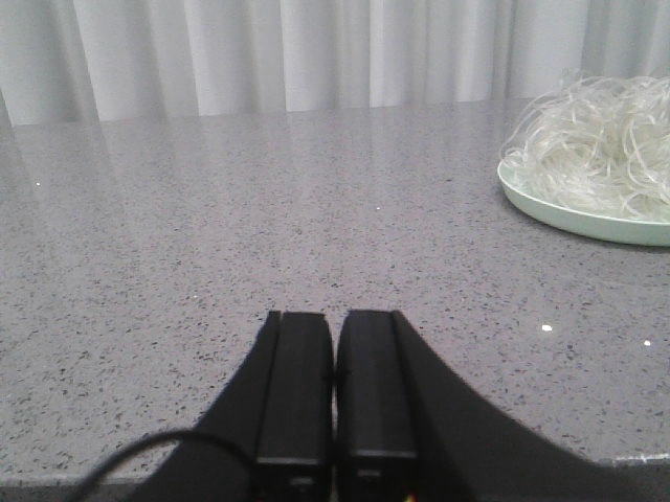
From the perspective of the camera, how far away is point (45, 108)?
795mm

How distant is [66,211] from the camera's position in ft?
1.457

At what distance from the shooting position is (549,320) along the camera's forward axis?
0.864 ft

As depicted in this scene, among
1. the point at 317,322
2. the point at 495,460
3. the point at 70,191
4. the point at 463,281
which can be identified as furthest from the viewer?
the point at 70,191

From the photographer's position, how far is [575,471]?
62mm

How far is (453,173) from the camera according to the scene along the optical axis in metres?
0.480

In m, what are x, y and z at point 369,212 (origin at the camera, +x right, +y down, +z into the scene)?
(0.026, -0.012, 0.403)

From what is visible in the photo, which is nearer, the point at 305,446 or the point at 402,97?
the point at 305,446

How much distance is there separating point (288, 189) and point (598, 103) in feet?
0.840

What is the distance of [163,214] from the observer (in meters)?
0.423

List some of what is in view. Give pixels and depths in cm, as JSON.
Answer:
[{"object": "vermicelli", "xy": [603, 146], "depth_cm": 35.3}]

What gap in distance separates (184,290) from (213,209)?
0.426 ft

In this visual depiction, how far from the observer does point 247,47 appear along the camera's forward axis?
772 mm

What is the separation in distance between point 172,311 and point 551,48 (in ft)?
2.261

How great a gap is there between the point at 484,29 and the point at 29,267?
64.9 cm

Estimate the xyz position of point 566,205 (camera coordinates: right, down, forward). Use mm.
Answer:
(162, -16, 362)

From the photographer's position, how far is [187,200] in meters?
0.453

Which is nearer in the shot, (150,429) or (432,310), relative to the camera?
(150,429)
